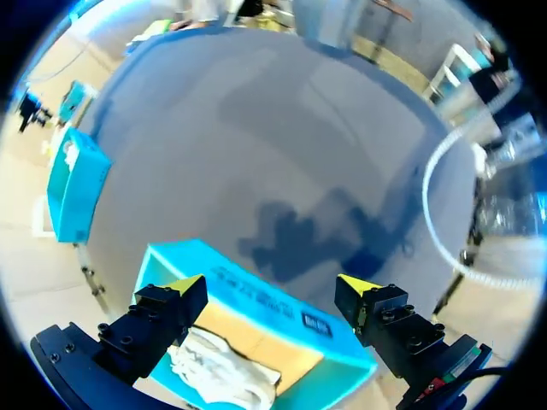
Say how far the point at (261, 60) is from the point at (273, 196). Measure in cm.
=> 38.0 cm.
Say how far the point at (382, 97) is from the point at (222, 230). Measure in cm.
=> 48.8 cm.
Say how far the point at (162, 184) is from the point at (302, 337). Measure in cm.
=> 39.4 cm.
Depth to the point at (261, 60), please. Measure in cm.
=> 36.3 cm.
Camera distance of the point at (273, 196)? Measure in cm.
=> 32.8 cm.
Tell me how far into the scene the point at (222, 230) sits, measured from the camera. Measure in cm.
=> 33.0 cm.
Estimate how far from the lens the point at (262, 326) is. Measure in cm.
=> 17.4 cm.
Need the closer of the point at (162, 184) and the point at (302, 337) to the camera.
=> The point at (302, 337).
